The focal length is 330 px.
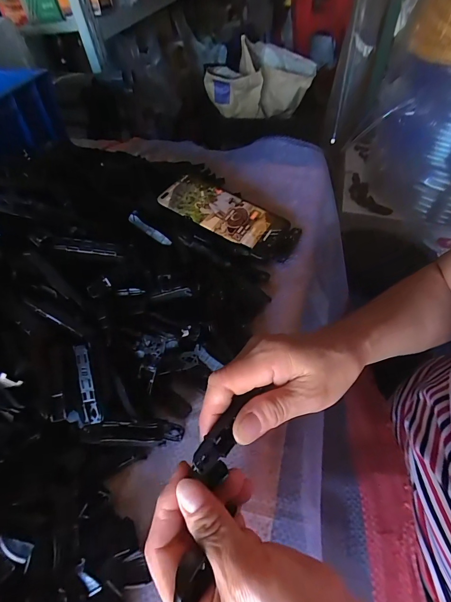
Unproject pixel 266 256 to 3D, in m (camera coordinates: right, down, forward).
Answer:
(0.047, -0.052, 0.383)

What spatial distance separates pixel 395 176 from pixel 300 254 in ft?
1.739

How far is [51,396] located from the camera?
248mm

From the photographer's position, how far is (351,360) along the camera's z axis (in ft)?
0.736

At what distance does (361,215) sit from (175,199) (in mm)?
557

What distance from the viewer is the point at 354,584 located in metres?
0.270

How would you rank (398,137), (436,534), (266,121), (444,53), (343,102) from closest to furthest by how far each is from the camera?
(436,534) → (444,53) → (398,137) → (343,102) → (266,121)

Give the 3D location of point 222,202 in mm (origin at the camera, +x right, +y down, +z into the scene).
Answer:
(-4, -129, 426)

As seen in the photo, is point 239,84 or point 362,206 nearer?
point 362,206

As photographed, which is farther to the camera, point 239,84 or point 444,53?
point 239,84

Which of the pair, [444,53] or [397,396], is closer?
[397,396]

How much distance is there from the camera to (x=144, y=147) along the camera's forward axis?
0.594 m

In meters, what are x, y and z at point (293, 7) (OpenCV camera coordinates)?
(0.447, -1.941, 2.163)

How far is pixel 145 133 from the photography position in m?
1.118

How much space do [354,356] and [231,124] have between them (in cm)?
112.2

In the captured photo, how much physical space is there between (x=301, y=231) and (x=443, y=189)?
1.792ft

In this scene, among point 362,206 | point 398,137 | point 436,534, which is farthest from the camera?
point 362,206

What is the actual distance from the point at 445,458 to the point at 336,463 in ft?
0.328

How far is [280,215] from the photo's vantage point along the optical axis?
0.432 m

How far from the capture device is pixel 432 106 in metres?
0.652

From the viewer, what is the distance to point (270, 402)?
20.2cm

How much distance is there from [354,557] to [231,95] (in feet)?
3.811

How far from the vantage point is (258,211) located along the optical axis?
1.389 feet
